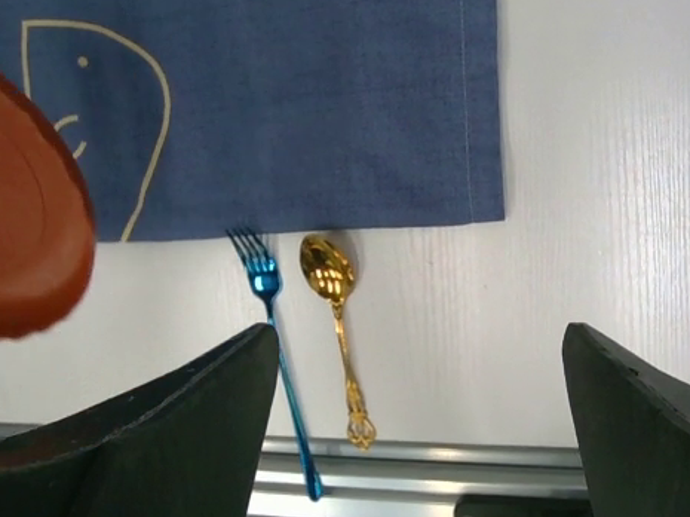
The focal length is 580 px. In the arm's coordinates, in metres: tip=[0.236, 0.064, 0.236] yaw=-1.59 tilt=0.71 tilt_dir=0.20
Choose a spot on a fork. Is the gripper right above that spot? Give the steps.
Fork: at (260, 263)
Spot straight below the gripper: (489, 219)
Offset right in the image ≈ -0.155 m
Offset up in the image ≈ -0.035 m
Image right, in the arm's axes = (cos(yaw), sin(yaw)) = (cos(-1.59), sin(-1.59)) = (-0.019, -1.000)
Image up, in the arm's axes = (-sin(yaw), cos(yaw)) = (1.000, -0.019)
Move = offset right * image right + offset up * image up = -0.155 * (-0.019, -1.000) + (-0.035) * (1.000, -0.019) = (-0.032, 0.156) m
New position = tip + move = (0.236, 0.064) + (-0.032, 0.156) = (0.204, 0.220) m
Length of the move = sqrt((-0.032)^2 + 0.156^2) = 0.159 m
Lined up (within 0.02 m)? 0.159 >= 0.02, so no
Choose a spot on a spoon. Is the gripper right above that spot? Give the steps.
Spoon: at (325, 266)
Spot straight below the gripper: (489, 219)
Offset right in the image ≈ -0.102 m
Offset up in the image ≈ -0.031 m
Image right, in the arm's axes = (cos(yaw), sin(yaw)) = (cos(-1.59), sin(-1.59)) = (-0.019, -1.000)
Image up, in the arm's axes = (-sin(yaw), cos(yaw)) = (1.000, -0.019)
Move = offset right * image right + offset up * image up = -0.102 * (-0.019, -1.000) + (-0.031) * (1.000, -0.019) = (-0.029, 0.103) m
New position = tip + move = (0.236, 0.064) + (-0.029, 0.103) = (0.207, 0.167) m
Length of the move = sqrt((-0.029)^2 + 0.103^2) = 0.107 m
Lined up (within 0.02 m)? 0.107 >= 0.02, so no
